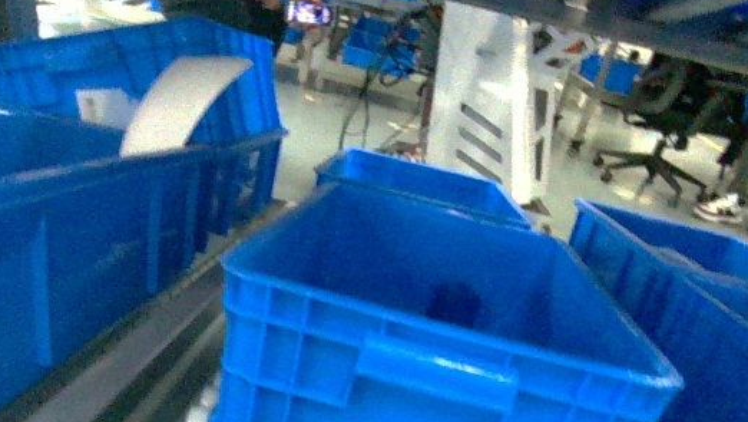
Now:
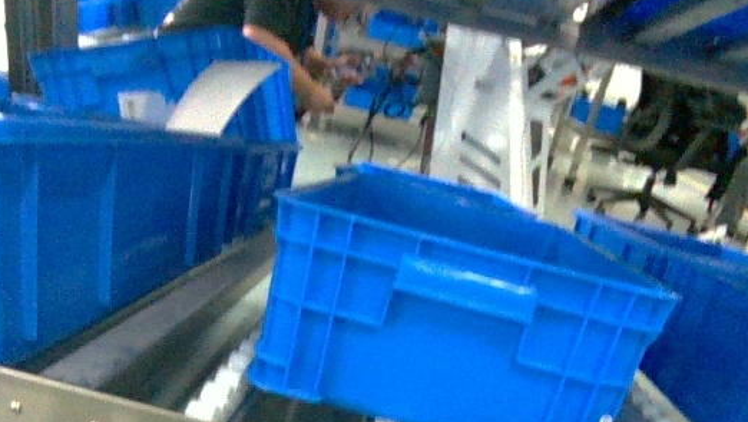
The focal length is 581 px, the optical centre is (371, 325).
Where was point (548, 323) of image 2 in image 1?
[531, 407]
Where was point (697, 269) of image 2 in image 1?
[703, 295]
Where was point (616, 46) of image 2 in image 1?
[627, 24]
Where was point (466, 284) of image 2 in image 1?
[437, 371]
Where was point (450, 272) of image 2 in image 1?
[420, 356]
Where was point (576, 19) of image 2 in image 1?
out of view
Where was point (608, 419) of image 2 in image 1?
out of view
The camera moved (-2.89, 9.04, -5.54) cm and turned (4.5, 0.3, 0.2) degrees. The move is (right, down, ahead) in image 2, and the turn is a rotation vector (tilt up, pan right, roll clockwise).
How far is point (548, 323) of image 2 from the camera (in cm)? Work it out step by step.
In image 1: (531, 407)
Lens distortion: small
With the camera's turn undone = (531, 407) rotated by (-4.5, -0.3, -0.2) degrees = (530, 453)
Parallax in y = 453 - 323 = 130 px
Pixels from centre = 453 - 325 = 128 px
Depth = (focal length * move down - pixels from centre * move ahead) / parallax = (581 * 9.04 - 128 * (-5.54)) / 130 = (5252.24 - (-709.12)) / 130 = 5961.36 / 130 = 45.9 cm
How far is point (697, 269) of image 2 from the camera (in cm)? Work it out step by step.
In image 1: (703, 295)
Lens distortion: small
With the camera's turn undone = (703, 295) rotated by (-4.5, -0.3, -0.2) degrees = (699, 340)
Parallax in y = 340 - 269 = 71 px
Pixels from centre = 340 - 325 = 15 px
Depth = (focal length * move down - pixels from centre * move ahead) / parallax = (581 * 9.04 - 15 * (-5.54)) / 71 = (5252.24 - (-83.1)) / 71 = 5335.34 / 71 = 75.1 cm
